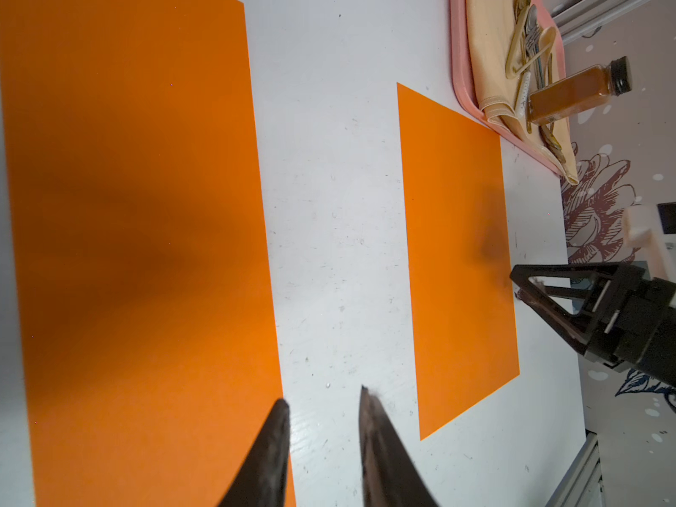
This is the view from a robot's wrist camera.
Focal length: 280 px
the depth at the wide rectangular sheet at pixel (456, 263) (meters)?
Estimated at 0.304 m.

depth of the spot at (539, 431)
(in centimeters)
Depth: 40.7 cm.

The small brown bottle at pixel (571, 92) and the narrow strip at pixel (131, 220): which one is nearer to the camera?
The narrow strip is nearer.

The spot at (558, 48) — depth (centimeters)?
About 55.3 cm from the camera.

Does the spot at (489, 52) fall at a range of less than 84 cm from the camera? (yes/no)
yes

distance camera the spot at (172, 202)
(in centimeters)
Around 14.0 cm.

